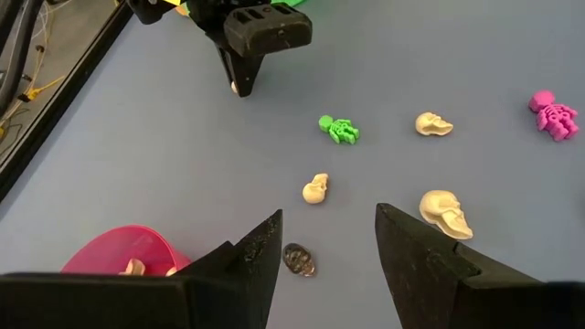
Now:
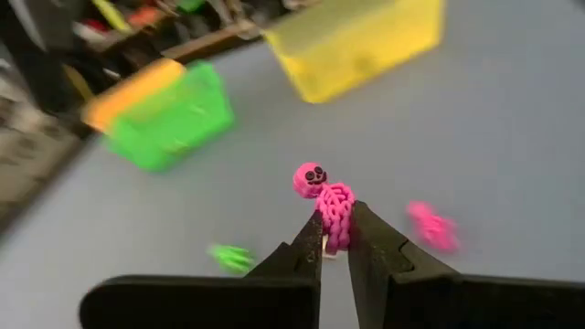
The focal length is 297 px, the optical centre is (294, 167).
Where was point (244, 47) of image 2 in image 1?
out of view
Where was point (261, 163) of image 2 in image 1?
[356, 39]
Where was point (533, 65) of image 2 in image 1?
out of view
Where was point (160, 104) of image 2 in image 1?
out of view
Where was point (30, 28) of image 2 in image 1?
out of view
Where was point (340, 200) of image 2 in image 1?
moved
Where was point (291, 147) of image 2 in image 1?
[389, 25]
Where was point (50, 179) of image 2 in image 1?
[105, 41]
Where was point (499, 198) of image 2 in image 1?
out of view
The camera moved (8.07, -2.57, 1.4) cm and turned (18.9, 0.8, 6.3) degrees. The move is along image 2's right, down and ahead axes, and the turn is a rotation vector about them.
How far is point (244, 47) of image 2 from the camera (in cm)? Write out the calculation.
In image 1: out of view, so can't triangulate
Depth by eye: about 57.8 cm
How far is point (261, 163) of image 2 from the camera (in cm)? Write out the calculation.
In image 1: (356, 39)
Lens distortion: small
Corrected for the turn = (356, 39) rotated by (-18.9, -0.8, -6.3) degrees = (339, 139)
Disparity in x = 339 - 261 = 78 px
Pixels from centre = 339 - 294 = 45 px
Depth = (focal length * move right - pixels from centre * move ahead) / disparity = (297 * 8.07 - 45 * 1.4) / 78 = (2396.79 - 63) / 78 = 2333.79 / 78 = 29.9 cm
